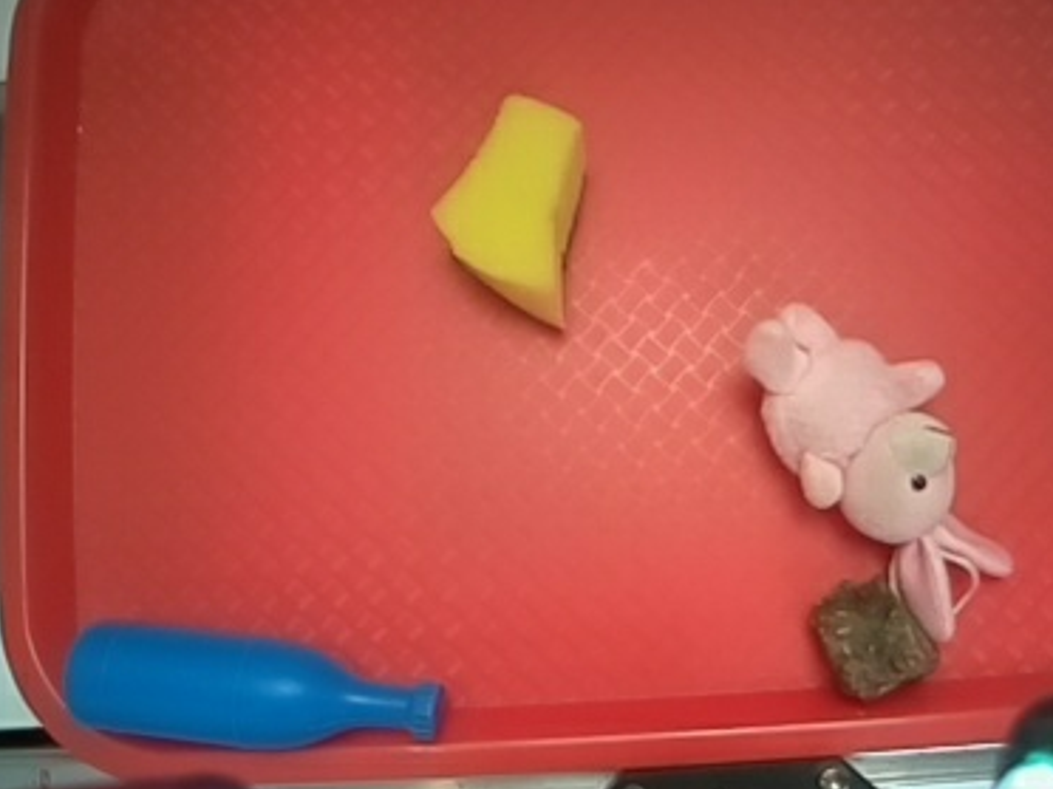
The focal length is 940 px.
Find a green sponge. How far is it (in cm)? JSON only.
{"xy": [516, 210], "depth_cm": 29.8}
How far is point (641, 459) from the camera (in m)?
0.31
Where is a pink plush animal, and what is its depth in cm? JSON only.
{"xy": [859, 436], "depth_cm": 28.7}
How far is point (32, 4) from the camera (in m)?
0.31
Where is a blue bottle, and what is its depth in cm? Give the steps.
Pixel: (250, 688)
Edges: (66, 671), (439, 719)
Apparent size = sqrt((439 - 66)^2 + (719 - 671)^2) = 376 px
Actual size: about 11.9 cm
Distance from the camera = focal length * actual size / apparent size = 940 * 11.9 / 376 = 29.8 cm
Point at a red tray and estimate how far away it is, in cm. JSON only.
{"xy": [652, 663], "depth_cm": 30.3}
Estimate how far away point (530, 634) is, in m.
0.30
